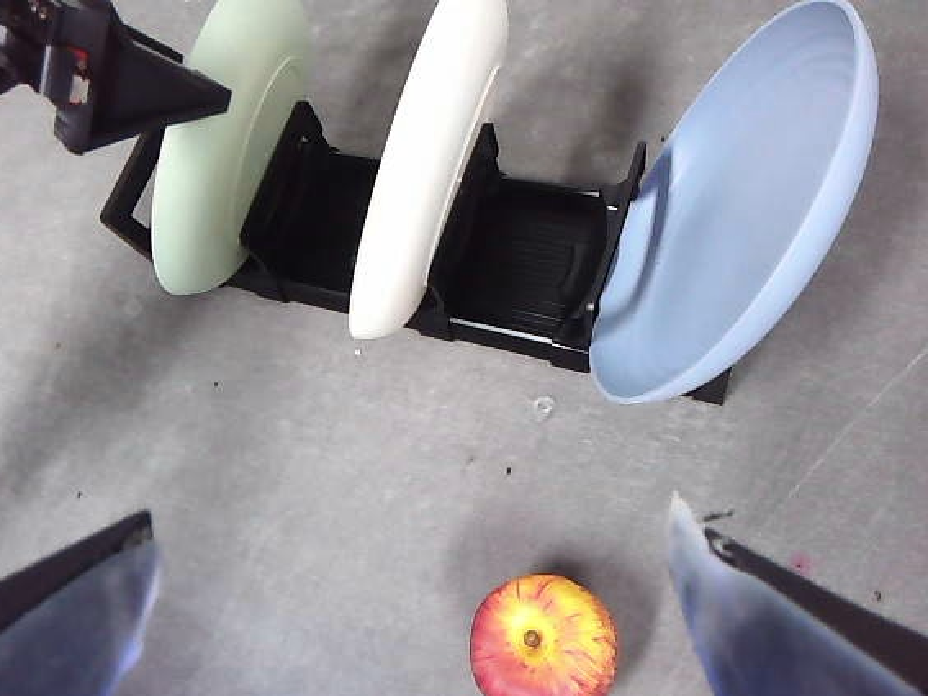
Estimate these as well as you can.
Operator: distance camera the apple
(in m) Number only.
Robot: 0.087
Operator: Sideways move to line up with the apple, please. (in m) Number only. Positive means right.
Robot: 0.014
